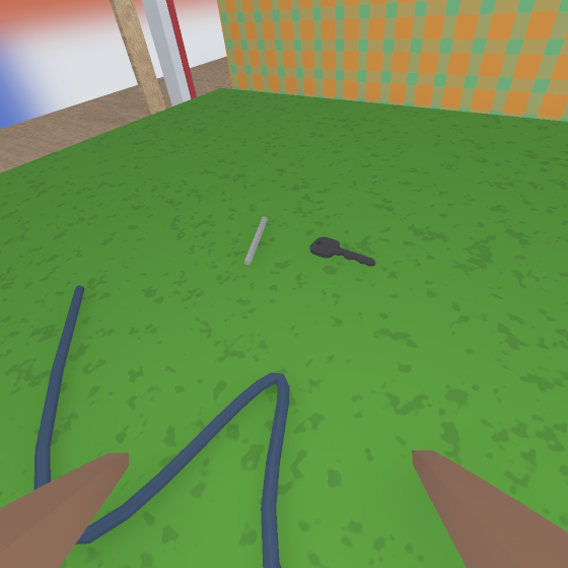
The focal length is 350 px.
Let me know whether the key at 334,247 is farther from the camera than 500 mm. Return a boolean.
false
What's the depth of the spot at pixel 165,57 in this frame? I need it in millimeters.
2231 mm
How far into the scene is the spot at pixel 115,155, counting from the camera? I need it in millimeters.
436 mm
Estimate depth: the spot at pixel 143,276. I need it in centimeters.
25.0 cm
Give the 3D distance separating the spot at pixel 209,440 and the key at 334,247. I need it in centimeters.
14.8 cm
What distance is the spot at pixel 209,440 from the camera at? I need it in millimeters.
154 mm
